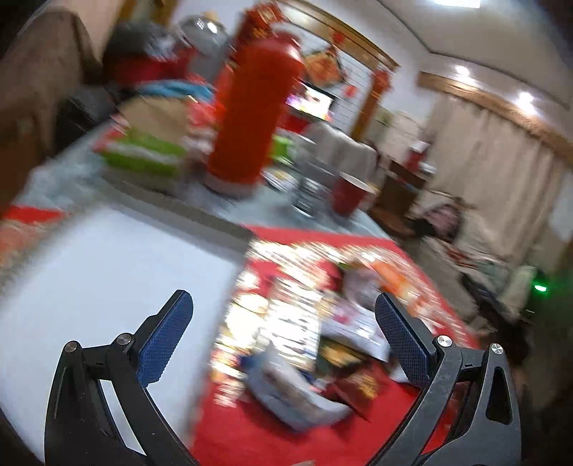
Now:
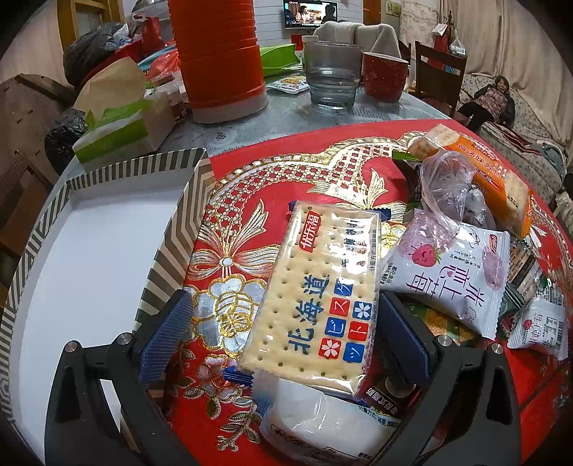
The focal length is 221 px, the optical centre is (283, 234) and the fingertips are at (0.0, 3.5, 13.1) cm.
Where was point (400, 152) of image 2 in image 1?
[339, 259]
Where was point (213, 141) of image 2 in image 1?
[218, 209]
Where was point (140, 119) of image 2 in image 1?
[175, 165]
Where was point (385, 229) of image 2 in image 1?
[322, 303]
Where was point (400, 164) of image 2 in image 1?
[337, 267]
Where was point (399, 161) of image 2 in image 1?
[337, 265]
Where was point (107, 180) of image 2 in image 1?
[152, 204]
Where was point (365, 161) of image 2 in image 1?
[315, 260]
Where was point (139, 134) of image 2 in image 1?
[165, 172]
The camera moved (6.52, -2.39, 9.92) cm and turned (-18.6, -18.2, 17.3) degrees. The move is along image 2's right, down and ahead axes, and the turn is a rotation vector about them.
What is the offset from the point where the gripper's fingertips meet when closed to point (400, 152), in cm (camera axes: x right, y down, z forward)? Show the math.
In image 1: (339, 259)
Lens distortion: too large to triangulate
Estimated depth: about 16.9 cm
Right of the camera: about 10.5 cm
Down from the camera: about -7.3 cm
Offset = (right, down, depth) - fingertips = (10.5, -7.3, 16.9) - (0.0, 3.5, 13.1) = (10.5, -10.8, 3.8) cm
If I closed now, would that point be between the fingertips? no
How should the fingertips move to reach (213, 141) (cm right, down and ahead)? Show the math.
In image 1: (218, 209)
Lens distortion: large, but it mostly cancels out here
Without the rotation = (218, 209) rotated by (18.6, 18.2, -17.3) degrees = (272, 146)
Disparity in x = 272 - 213 = 59 px
Pixels from centre = 272 - 283 = -11 px
Depth = (focal length * move right - pixels from centre * move ahead) / disparity = (221 * 6.52 - (-11) * 9.92) / 59 = (1440.92 - (-109.12)) / 59 = 1550.04 / 59 = 26.3 cm
Right of the camera: about -9.2 cm
Down from the camera: about -12.2 cm
Offset = (right, down, depth) - fingertips = (-9.2, -12.2, 26.3) - (0.0, 3.5, 13.1) = (-9.2, -15.7, 13.2) cm
If I closed now, would that point be between the fingertips? no
